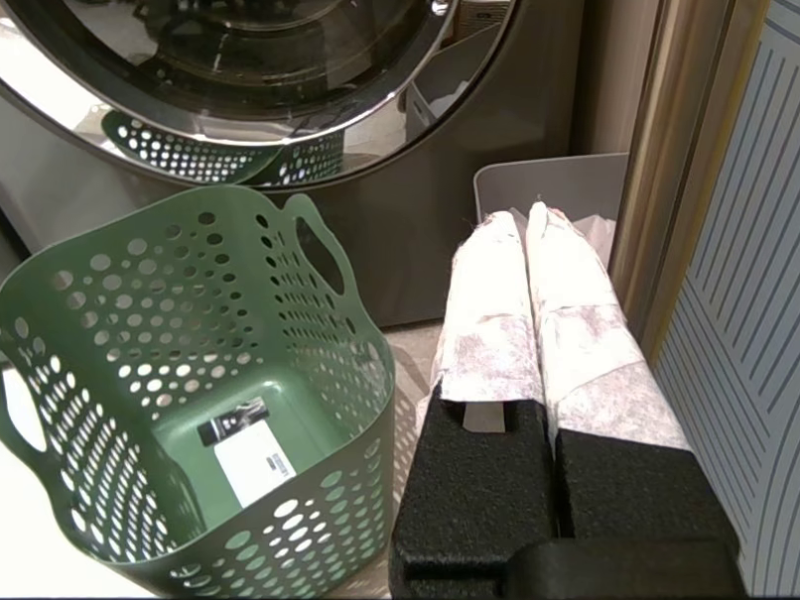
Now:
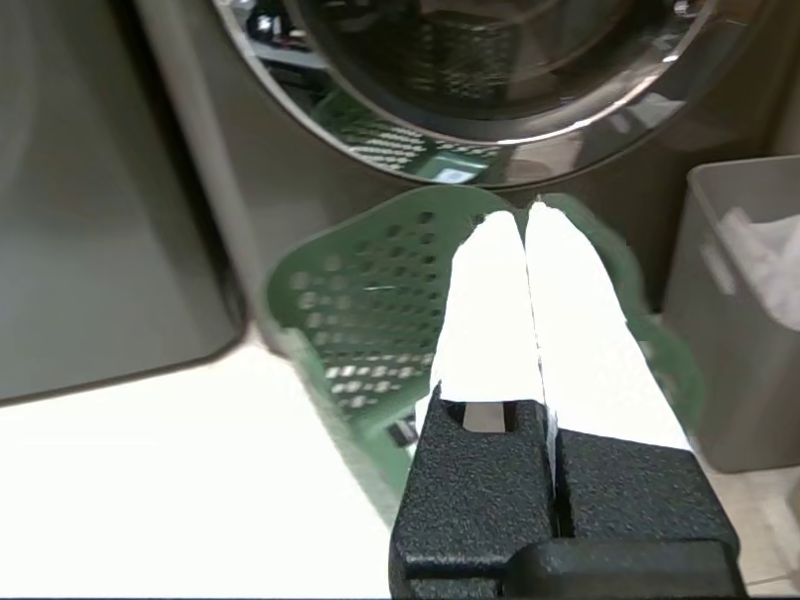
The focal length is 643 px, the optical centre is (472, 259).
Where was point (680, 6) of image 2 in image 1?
[438, 5]
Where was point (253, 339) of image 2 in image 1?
hidden
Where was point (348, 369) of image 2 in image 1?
[145, 368]
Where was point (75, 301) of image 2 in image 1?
out of view
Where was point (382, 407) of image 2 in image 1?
[192, 406]
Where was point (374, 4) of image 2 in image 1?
[108, 7]
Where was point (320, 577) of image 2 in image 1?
[98, 576]
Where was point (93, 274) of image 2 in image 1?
out of view
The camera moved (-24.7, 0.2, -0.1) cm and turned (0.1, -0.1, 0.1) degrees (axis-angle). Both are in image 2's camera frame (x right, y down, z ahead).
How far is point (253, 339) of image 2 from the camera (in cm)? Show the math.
Same point in image 1: hidden, so can't triangulate
Depth ≈ 94.8 cm
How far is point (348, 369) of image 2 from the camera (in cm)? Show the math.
Same point in image 1: (145, 368)
Lens distortion: small
Without the rotation = (145, 368) rotated by (-0.1, 0.1, -0.1) degrees = (147, 370)
Parallax in x = 147 - 348 = -201 px
Pixels from centre = 147 - 472 = -325 px
Depth = (focal length · move right - pixels from centre · move ahead) / parallax = (643 · (-24.7) - (-325) · (-0.1)) / (-201) = (-15882.1 - 32.5) / (-201) = -15914.6 / (-201) = 79.2 cm
